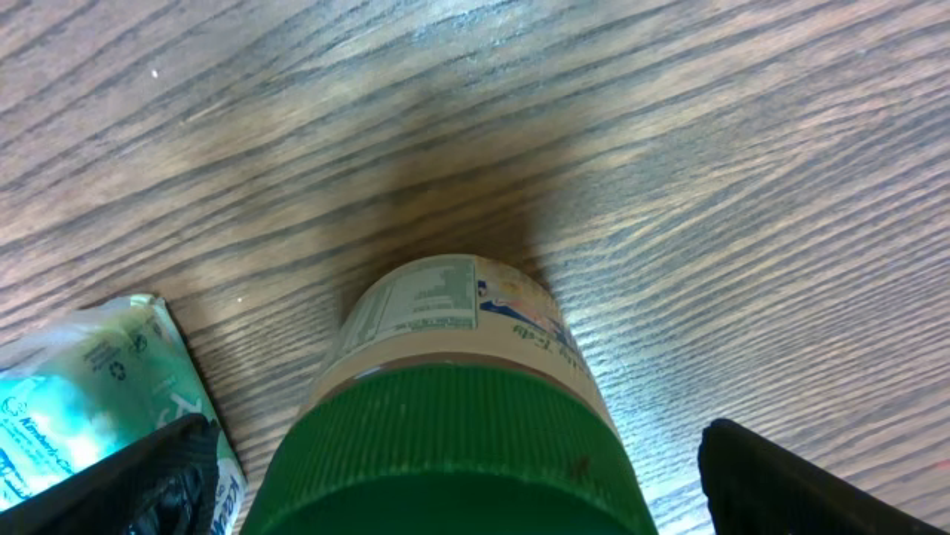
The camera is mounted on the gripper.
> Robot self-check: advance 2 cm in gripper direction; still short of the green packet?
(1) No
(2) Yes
(1) No
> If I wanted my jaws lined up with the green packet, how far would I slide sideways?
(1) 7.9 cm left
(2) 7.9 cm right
(1) 7.9 cm left
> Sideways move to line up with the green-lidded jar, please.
0.2 cm left
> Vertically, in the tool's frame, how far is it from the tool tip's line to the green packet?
0.7 cm up
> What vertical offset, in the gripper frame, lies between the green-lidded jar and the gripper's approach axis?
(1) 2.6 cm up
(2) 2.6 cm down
(1) 2.6 cm up
